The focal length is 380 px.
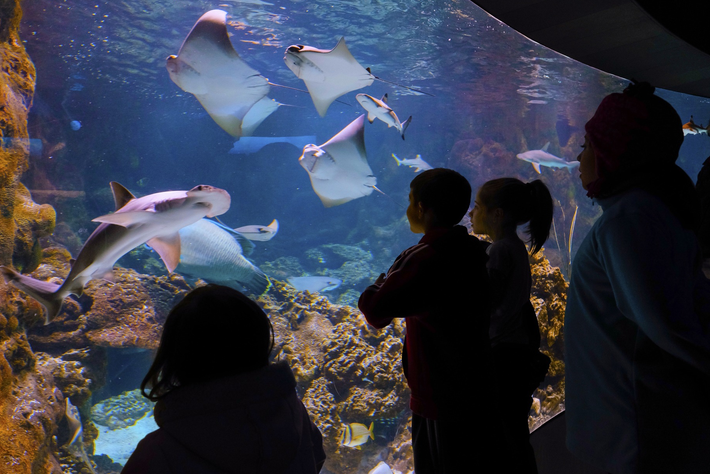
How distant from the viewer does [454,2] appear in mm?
9597

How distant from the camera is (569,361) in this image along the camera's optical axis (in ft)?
4.79

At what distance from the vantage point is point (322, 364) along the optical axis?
4.93 meters

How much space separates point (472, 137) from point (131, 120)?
18.2m

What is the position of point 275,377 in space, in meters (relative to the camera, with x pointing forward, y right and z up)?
(1.06, -0.22, -0.39)

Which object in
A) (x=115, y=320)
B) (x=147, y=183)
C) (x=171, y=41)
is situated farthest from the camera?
(x=147, y=183)

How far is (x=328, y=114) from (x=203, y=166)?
1167 centimetres

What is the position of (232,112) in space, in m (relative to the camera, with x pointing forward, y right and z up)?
(4.25, -1.38, 1.39)

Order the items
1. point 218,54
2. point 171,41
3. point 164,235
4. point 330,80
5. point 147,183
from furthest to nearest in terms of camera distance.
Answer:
point 147,183 → point 171,41 → point 330,80 → point 218,54 → point 164,235

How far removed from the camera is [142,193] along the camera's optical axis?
1860 centimetres

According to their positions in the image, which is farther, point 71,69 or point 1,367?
point 71,69

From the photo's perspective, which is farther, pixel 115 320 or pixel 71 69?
pixel 71 69

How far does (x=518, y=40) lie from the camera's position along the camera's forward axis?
10.8m

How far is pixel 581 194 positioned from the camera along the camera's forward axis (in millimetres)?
15910

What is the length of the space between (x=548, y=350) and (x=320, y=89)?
4.13 m

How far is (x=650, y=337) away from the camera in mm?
1145

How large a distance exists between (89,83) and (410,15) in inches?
589

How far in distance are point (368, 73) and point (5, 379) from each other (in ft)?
14.5

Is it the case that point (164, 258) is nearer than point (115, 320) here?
Yes

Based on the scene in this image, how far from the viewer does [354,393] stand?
4.50 meters

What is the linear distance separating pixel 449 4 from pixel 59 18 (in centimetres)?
1195

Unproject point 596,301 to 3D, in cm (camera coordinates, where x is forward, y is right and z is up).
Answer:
(136, 86, -23)

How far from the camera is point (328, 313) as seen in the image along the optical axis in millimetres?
6228
